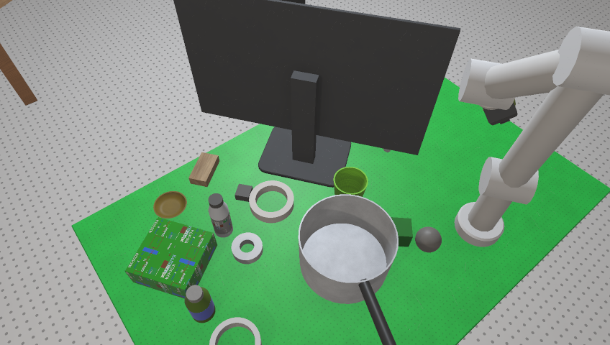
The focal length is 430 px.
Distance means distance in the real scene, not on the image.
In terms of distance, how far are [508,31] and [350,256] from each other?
2157 mm

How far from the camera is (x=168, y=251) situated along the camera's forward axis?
0.891 metres

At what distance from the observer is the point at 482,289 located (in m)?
0.907

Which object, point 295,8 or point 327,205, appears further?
point 327,205

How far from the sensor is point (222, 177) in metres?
1.080

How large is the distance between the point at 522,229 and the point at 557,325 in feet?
2.317

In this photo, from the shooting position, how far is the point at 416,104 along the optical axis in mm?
893

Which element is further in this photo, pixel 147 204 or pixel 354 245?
pixel 147 204

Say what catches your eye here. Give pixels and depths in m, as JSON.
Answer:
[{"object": "bowl", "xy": [170, 204], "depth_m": 1.025}, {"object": "block", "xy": [243, 192], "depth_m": 1.028}, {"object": "pot", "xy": [349, 253], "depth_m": 0.951}, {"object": "monitor", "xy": [316, 77], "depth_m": 0.891}]

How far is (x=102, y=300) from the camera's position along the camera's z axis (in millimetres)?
1502

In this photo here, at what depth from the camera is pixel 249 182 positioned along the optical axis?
107.1cm

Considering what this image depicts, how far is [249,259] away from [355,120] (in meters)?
0.392

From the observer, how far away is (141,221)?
100.0cm

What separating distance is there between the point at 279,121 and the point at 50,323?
1.102m

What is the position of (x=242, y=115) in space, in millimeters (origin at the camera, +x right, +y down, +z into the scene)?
(-155, -142, 1061)

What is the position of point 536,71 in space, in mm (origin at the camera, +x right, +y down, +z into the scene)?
(347, -151, 638)

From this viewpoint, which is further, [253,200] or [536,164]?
[253,200]

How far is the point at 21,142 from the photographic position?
6.373ft
